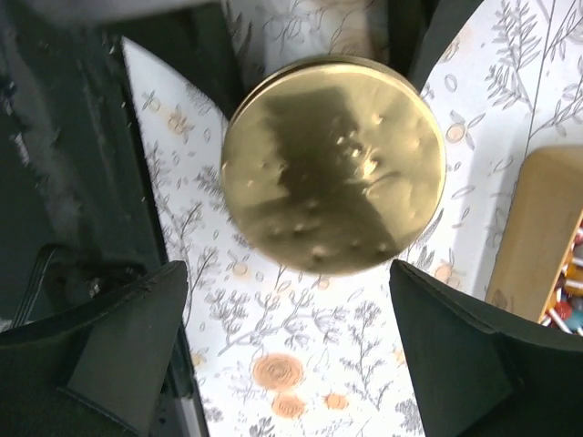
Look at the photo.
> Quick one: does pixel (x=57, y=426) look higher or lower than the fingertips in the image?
Lower
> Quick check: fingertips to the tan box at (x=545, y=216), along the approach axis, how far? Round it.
3cm
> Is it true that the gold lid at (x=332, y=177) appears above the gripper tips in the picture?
Yes
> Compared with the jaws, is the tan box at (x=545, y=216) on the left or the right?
Right
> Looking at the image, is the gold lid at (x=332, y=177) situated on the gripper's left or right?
Right
